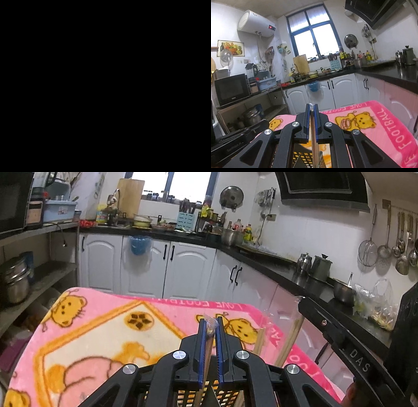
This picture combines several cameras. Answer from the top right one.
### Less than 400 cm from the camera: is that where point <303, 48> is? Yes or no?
yes

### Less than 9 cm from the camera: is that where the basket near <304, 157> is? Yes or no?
no

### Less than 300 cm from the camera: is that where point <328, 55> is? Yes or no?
yes

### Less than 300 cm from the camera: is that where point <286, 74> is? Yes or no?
yes

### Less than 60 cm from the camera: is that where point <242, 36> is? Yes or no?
no

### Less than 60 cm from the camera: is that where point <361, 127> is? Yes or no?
yes

